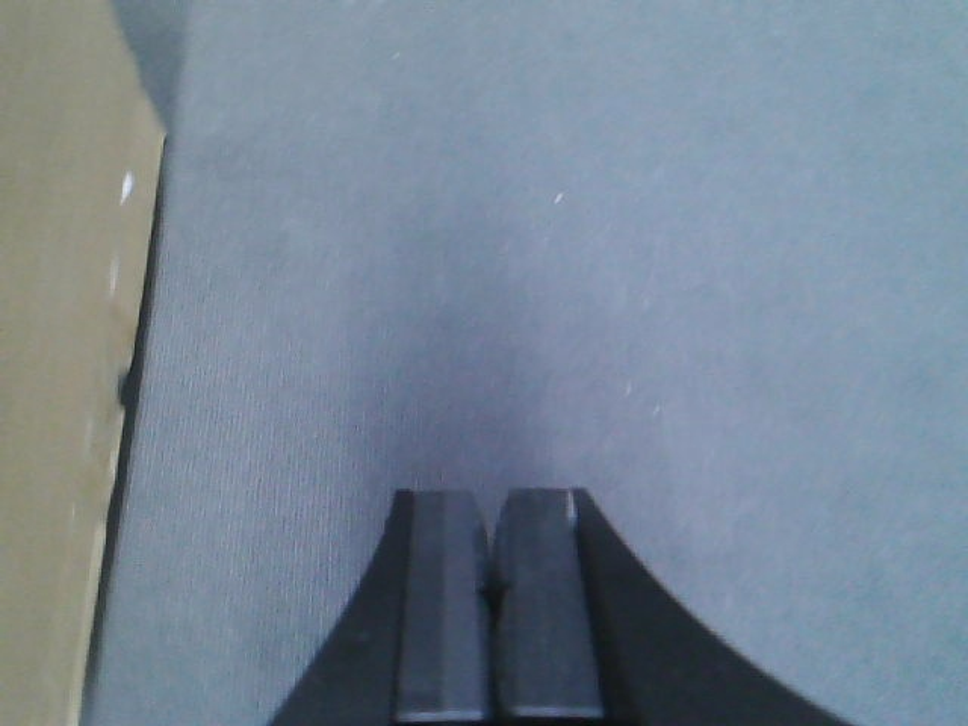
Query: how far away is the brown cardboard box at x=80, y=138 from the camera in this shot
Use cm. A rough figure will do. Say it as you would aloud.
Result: Twenty-seven centimetres.
